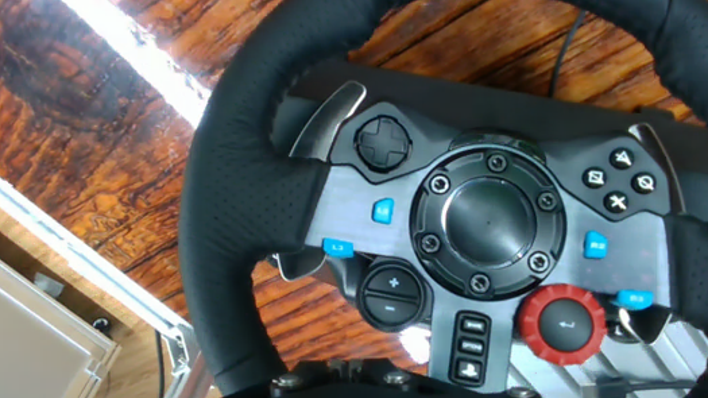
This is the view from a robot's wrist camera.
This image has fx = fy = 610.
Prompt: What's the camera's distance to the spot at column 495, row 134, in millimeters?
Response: 288

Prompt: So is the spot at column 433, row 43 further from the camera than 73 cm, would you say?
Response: no

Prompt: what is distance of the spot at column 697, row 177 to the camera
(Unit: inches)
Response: 12.8

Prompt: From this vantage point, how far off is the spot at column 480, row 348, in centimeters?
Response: 26.7

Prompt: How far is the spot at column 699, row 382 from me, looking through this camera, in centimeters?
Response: 26.3

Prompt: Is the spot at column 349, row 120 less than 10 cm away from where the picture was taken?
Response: no

